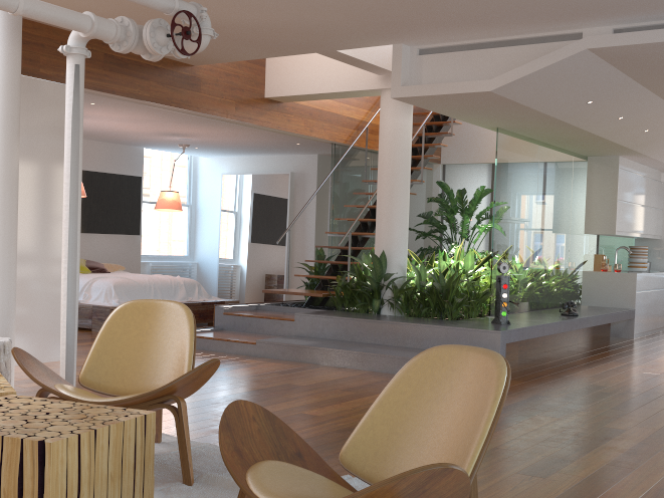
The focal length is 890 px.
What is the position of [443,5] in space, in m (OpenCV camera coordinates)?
(0.76, -1.67, 6.18)

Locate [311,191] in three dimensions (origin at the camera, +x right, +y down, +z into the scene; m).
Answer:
(-0.30, -0.85, 13.09)

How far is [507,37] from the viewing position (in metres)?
7.01

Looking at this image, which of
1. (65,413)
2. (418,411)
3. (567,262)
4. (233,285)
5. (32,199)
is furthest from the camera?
(233,285)

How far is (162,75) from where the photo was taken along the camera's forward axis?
8.21m

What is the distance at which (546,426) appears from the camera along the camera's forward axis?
5.32m

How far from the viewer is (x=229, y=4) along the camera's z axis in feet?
20.7

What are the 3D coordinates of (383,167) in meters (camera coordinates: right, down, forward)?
(0.50, -0.80, 8.75)

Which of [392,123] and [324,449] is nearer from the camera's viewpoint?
[324,449]

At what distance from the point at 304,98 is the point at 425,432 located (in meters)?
7.15

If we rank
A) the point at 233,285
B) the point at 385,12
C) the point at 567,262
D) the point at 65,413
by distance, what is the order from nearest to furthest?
the point at 65,413
the point at 385,12
the point at 567,262
the point at 233,285

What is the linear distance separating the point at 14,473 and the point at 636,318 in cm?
996

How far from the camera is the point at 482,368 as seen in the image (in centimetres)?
270

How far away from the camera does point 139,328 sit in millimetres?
4354

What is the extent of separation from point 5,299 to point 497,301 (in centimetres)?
439

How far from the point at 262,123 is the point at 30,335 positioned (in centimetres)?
359

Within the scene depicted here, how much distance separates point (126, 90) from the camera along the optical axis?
7.84 meters

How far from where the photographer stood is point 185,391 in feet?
12.9

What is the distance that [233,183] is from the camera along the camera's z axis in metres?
13.8

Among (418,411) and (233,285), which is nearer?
(418,411)

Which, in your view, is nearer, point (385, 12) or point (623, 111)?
point (385, 12)

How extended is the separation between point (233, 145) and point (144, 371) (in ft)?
27.0

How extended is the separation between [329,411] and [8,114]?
273 centimetres
